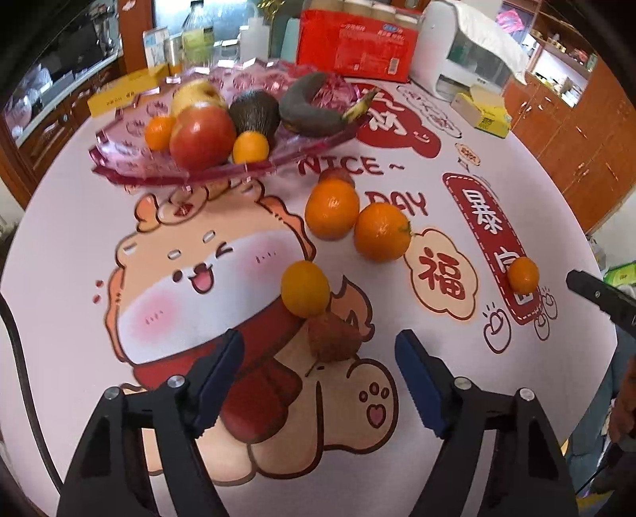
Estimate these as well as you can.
Suppose the avocado were placed in the brown-red lychee's spot. Would it appear larger in the camera image than it does now?
A: no
B: yes
Answer: B
In 'the avocado is ___ the camera than the brown-red lychee', which phrase, farther from or closer to, would make the sentence right?
A: farther from
B: closer to
Answer: A
Reading the photo as a north-up map, which of the apple or the small orange at pixel (305, 288) would you reach first when walking in from its southern edge?
A: the apple
B: the small orange
Answer: B
In image pixel coordinates, with x growing rightward, does the apple have a larger x value than the small orange at pixel (305, 288)?
A: yes
B: no
Answer: B
To put a marker next to the brown-red lychee on the side nearest the apple, should it go on the right or left of the brown-red lychee in the photo?
A: left
B: right
Answer: A
